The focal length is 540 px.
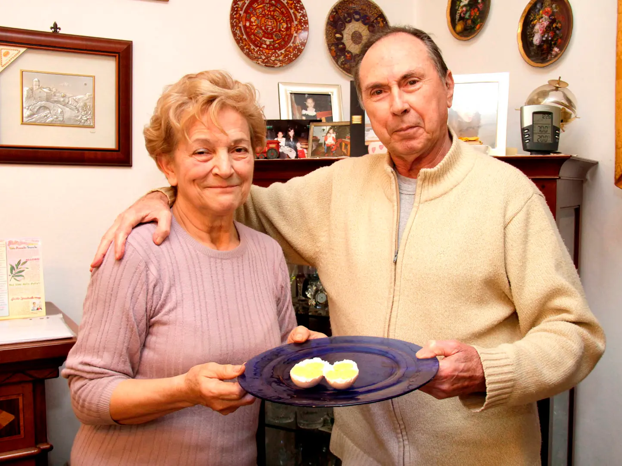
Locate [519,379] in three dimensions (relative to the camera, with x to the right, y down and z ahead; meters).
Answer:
(0.47, 0.33, 1.22)

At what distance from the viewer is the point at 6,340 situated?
70.3 inches

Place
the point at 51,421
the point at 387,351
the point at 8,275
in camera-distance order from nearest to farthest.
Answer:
the point at 387,351 < the point at 8,275 < the point at 51,421

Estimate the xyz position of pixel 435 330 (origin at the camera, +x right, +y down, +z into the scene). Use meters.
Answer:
(0.32, 0.26, 1.41)

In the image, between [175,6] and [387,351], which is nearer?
[387,351]

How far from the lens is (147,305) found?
1290 mm

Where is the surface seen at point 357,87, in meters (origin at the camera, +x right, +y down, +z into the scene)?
(0.15, -0.45, 1.67)

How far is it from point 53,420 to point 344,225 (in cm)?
174

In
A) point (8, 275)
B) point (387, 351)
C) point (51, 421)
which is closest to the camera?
point (387, 351)

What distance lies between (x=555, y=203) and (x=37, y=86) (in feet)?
7.18

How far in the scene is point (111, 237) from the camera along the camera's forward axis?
52.2 inches

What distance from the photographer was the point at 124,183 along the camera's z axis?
2.54 m

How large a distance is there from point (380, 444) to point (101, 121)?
1.86 metres

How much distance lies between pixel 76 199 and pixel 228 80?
135 cm

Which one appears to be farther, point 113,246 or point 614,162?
point 614,162

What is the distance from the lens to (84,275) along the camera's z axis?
248 cm

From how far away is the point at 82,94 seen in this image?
2.42 meters

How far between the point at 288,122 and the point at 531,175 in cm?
111

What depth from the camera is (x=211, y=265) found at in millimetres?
1423

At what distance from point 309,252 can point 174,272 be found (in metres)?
0.52

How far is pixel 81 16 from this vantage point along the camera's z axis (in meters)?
2.40

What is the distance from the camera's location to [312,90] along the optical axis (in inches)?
115

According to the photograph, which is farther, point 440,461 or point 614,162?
point 614,162
